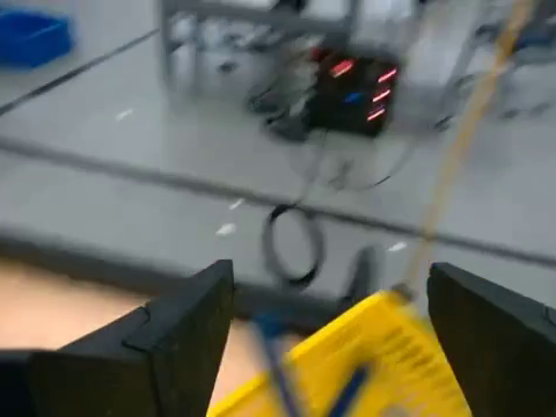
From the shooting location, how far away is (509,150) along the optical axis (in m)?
2.321

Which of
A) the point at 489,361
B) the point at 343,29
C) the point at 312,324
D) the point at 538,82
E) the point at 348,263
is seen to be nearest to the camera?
the point at 489,361

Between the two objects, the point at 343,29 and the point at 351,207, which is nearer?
the point at 351,207

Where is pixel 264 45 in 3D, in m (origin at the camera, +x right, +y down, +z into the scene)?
(-0.089, -1.111, 2.557)

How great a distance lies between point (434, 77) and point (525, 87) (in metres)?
1.040

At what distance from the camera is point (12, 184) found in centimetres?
160.7

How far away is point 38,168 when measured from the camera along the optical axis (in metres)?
1.713

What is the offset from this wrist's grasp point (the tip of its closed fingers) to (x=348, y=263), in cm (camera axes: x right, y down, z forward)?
(25.7, 19.4, 133.0)

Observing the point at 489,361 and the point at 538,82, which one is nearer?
the point at 489,361

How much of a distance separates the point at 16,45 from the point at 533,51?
343.1 cm

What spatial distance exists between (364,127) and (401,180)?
0.476 metres

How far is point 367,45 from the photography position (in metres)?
2.100

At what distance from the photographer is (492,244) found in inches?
63.20

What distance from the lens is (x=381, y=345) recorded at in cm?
21.2

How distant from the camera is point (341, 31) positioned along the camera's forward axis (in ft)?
7.060

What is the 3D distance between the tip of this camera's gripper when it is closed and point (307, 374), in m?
0.111

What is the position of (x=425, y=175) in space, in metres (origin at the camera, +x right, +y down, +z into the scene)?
(0.795, -0.178, 1.984)

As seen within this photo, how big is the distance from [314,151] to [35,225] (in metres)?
1.338

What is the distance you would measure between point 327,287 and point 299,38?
72.61 inches

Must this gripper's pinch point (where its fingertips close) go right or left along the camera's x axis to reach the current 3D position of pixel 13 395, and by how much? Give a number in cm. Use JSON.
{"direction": "left", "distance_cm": 4.0}

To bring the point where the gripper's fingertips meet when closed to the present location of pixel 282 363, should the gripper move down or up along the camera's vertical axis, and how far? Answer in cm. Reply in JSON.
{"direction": "down", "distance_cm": 5.8}

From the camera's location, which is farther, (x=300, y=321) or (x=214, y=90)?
(x=214, y=90)

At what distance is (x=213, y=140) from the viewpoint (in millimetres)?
2044

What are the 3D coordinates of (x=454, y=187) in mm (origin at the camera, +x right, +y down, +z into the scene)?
(931, -113, 1934)

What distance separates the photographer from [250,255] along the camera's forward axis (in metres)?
1.427

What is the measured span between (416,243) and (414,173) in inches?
22.46

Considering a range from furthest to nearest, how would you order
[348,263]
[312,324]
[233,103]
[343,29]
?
[233,103] → [343,29] → [348,263] → [312,324]
